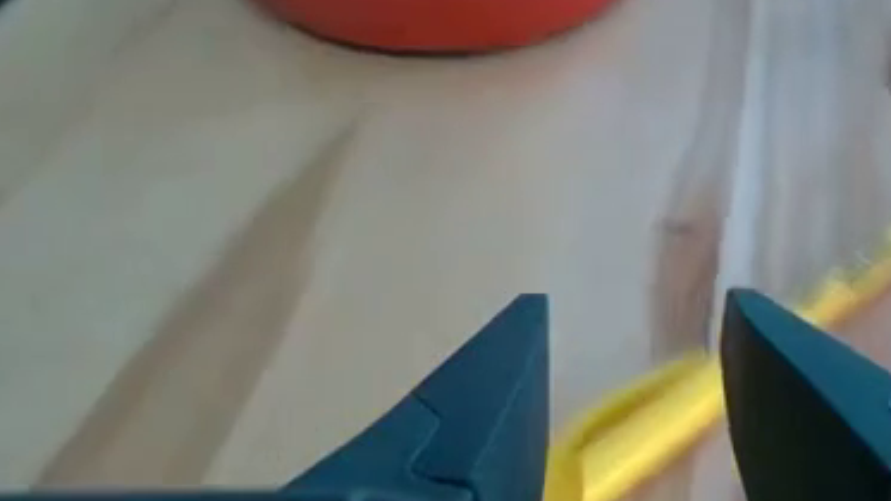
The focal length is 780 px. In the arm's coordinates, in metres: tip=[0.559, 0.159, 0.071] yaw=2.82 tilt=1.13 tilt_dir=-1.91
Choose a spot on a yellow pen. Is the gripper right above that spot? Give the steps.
Yellow pen: at (670, 421)
Spot straight below the gripper: (598, 499)
Gap right in the image ≈ 0.016 m
Gap up in the image ≈ 0.017 m
Image right, in the arm's axes = (cos(yaw), sin(yaw)) = (cos(2.82), sin(2.82)) = (-0.949, 0.316)
Image up, in the arm's axes = (-sin(yaw), cos(yaw)) = (-0.316, -0.949)
Move = gap right × image right + gap up × image up = 0.016 × (-0.949, 0.316) + 0.017 × (-0.316, -0.949) = (-0.021, -0.011) m
Target = tip + move = (0.559, 0.159) + (-0.021, -0.011) = (0.538, 0.148) m
Distance to move = √((-0.021)² + (-0.011)²) = 0.024 m
Lined up (within 0.02 m)? 0.024 ≥ 0.02, so no
